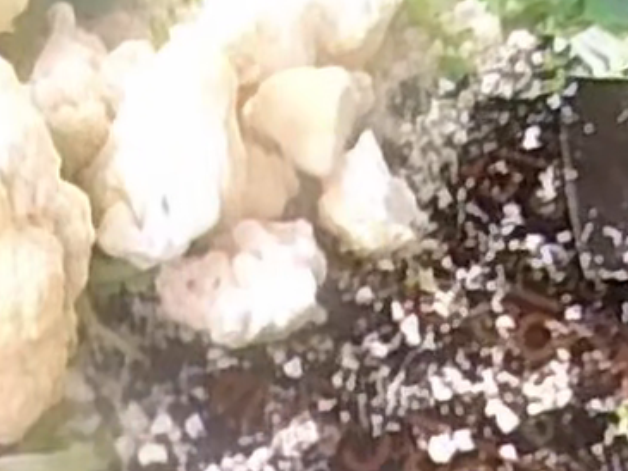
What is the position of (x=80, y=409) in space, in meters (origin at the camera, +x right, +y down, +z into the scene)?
(-0.109, 0.082, 0.574)

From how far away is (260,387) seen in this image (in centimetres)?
60.0

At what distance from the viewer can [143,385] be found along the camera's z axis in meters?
0.595

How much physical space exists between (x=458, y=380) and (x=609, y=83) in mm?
257

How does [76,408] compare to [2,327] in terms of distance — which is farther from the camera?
[76,408]

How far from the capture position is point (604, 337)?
63.7 centimetres

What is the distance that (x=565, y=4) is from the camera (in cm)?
81.3

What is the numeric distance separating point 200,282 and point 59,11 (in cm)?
22.4

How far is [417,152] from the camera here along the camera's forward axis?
729mm

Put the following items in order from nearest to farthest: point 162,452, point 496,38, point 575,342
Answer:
point 162,452, point 575,342, point 496,38

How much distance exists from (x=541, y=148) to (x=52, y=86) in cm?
28.5

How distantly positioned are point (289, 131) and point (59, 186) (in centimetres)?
15.0

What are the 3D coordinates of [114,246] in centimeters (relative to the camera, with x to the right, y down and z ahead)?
(-9.4, 0.5, 58.2)

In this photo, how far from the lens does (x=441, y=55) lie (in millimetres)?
786

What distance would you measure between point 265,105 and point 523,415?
208 millimetres

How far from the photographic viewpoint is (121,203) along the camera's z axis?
587 mm

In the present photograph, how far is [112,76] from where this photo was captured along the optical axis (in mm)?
678

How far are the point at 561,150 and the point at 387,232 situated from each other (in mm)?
151

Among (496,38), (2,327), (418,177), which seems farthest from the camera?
(496,38)

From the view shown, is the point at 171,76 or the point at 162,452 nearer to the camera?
the point at 162,452

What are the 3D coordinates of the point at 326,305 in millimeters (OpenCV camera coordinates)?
(6, 36, 638)

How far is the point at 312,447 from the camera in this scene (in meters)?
0.576

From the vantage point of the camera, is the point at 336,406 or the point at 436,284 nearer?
the point at 336,406
